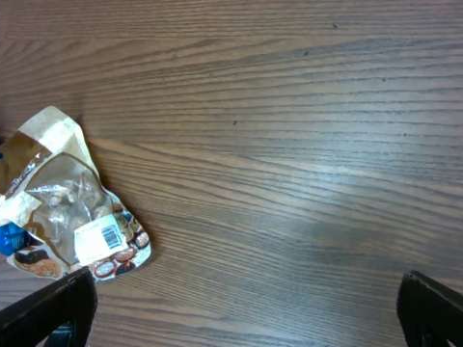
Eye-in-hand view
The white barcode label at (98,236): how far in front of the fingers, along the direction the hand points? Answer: 7.6 inches
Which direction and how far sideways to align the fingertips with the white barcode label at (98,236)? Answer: 6.0 inches left
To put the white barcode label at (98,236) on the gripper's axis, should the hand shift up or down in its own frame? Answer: down
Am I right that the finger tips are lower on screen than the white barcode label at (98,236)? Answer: yes
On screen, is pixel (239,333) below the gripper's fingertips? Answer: yes
